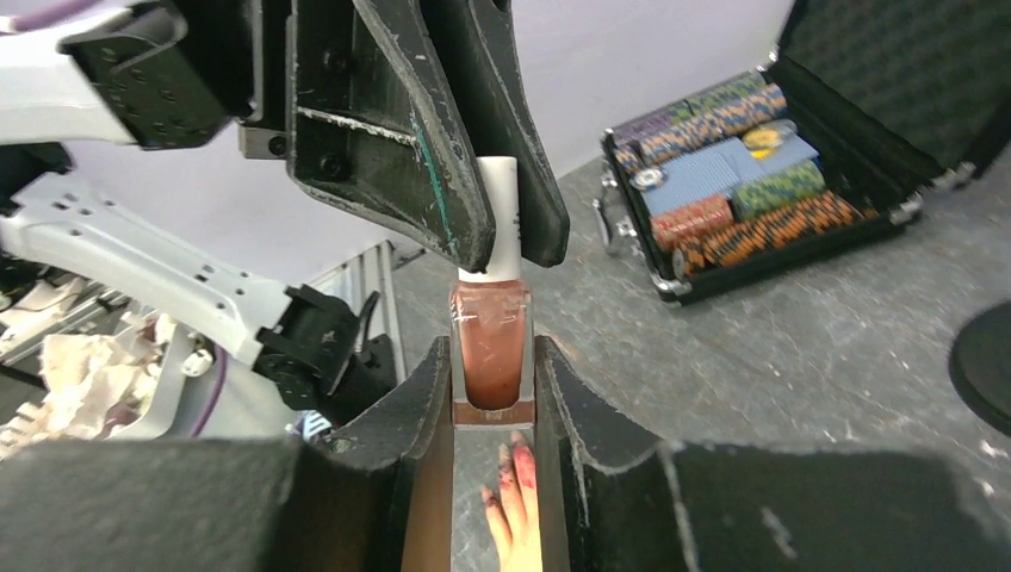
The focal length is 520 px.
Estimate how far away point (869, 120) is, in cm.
46.0
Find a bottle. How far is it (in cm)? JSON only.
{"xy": [489, 297], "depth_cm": 12.1}
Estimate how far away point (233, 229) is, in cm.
70.2
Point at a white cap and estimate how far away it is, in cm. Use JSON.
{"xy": [496, 167], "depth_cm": 12.0}
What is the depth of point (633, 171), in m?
0.579
